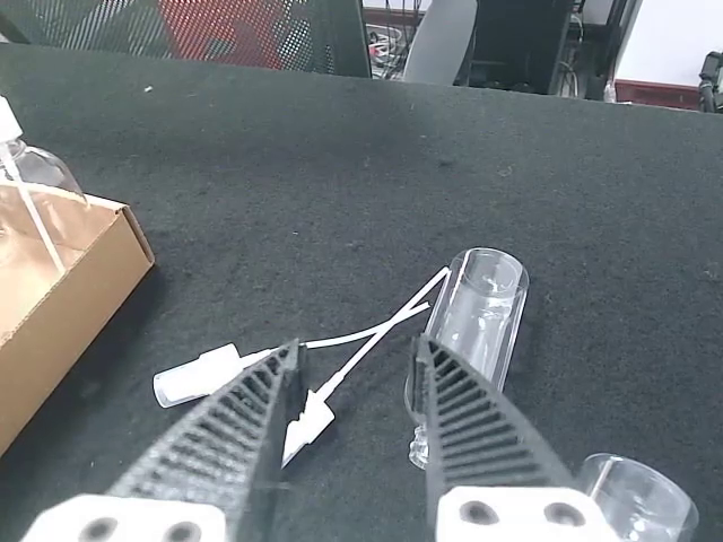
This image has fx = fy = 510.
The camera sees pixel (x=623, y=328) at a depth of 28.2 cm.
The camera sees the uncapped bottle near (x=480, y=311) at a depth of 26.1 cm.
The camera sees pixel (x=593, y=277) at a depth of 30.4 cm.
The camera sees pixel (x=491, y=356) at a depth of 24.9 cm.
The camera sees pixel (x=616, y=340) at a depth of 27.8 cm.
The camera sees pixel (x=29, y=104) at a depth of 48.3 cm.
